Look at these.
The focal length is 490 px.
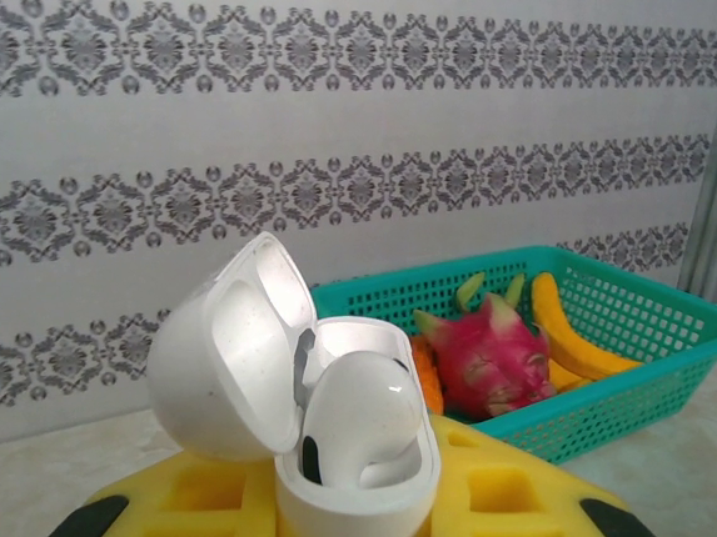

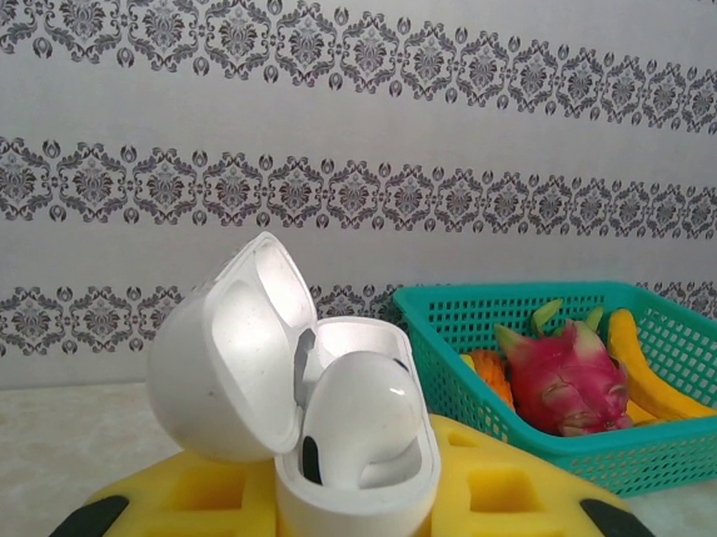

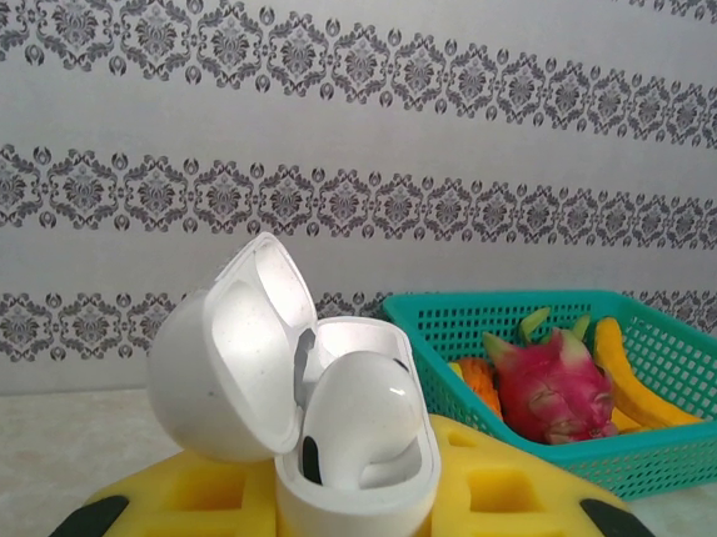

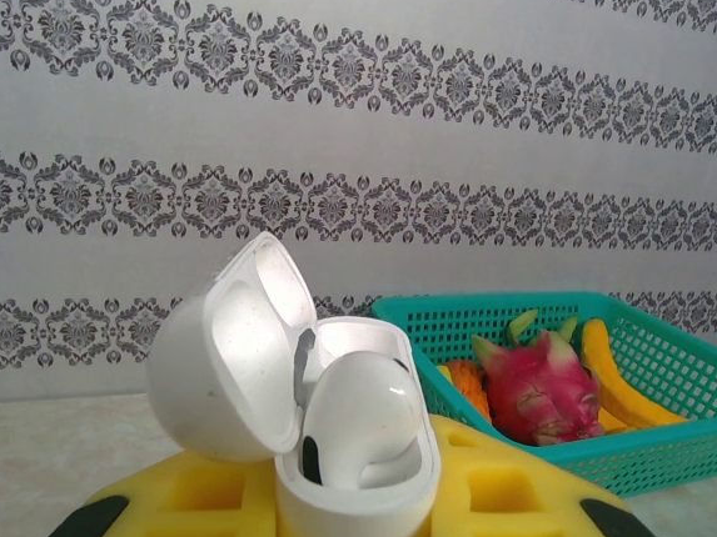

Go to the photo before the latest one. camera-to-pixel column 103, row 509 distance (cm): 6.1
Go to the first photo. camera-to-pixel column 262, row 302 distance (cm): 7.6
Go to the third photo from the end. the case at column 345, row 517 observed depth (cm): 5.6
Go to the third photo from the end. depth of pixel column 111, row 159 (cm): 42.1
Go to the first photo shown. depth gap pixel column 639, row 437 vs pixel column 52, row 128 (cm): 7.1
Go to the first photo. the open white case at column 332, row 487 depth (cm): 6.3
